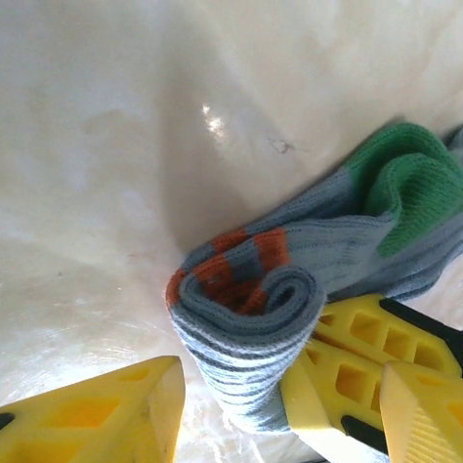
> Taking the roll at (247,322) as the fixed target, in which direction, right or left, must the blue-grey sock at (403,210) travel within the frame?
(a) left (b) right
a
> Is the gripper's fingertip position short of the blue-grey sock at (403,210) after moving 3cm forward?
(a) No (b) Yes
b
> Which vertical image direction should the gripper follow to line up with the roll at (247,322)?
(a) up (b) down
a
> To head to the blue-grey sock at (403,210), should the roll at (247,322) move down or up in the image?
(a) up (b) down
a
